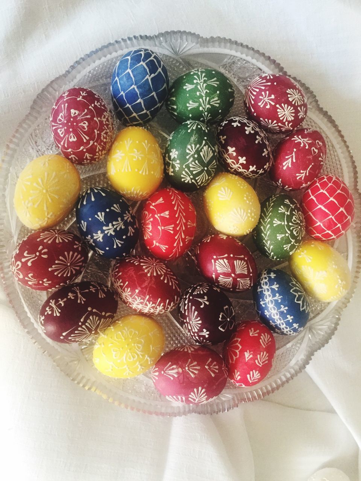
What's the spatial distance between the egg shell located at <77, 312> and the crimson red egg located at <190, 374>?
9.2 cm
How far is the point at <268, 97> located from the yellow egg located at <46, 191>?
17.5 cm
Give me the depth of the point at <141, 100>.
41.7 cm
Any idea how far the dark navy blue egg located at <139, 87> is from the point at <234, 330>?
19.2 cm
